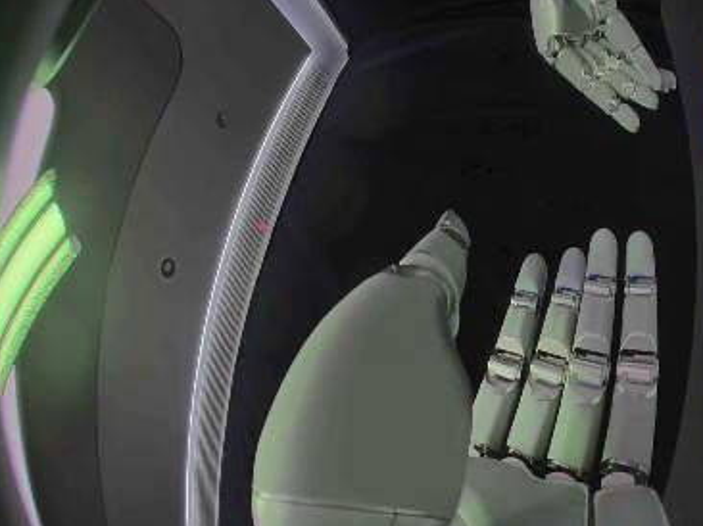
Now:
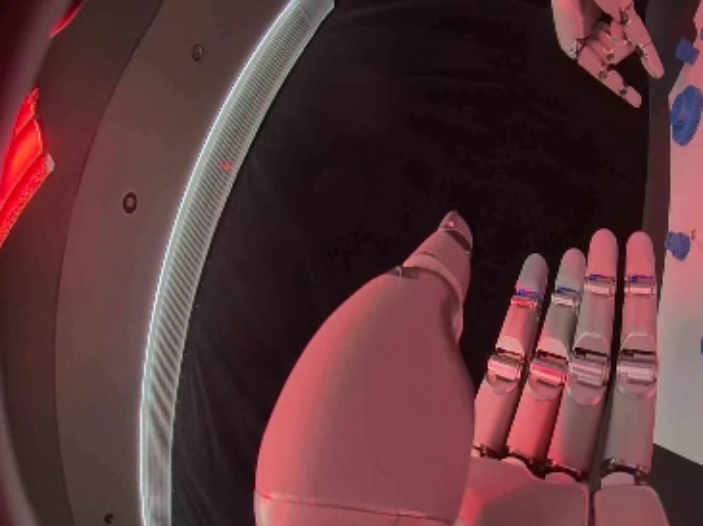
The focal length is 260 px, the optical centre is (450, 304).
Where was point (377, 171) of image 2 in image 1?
[412, 218]
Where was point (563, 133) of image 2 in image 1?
[596, 151]
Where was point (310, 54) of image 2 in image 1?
[331, 108]
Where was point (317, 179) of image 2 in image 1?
[352, 232]
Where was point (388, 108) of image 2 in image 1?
[416, 152]
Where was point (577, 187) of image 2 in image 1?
[618, 206]
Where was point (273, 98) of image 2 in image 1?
[300, 155]
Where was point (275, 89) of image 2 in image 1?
[300, 146]
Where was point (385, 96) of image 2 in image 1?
[411, 141]
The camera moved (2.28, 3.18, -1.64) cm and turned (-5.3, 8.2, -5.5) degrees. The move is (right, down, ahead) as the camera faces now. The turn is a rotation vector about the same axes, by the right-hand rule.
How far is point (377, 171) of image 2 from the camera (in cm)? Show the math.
Match in image 1: (412, 218)
Lens distortion: too large to triangulate
Depth: about 70.6 cm
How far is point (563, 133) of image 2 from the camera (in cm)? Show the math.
Match in image 1: (596, 151)
Lens distortion: too large to triangulate
Depth: about 59.5 cm
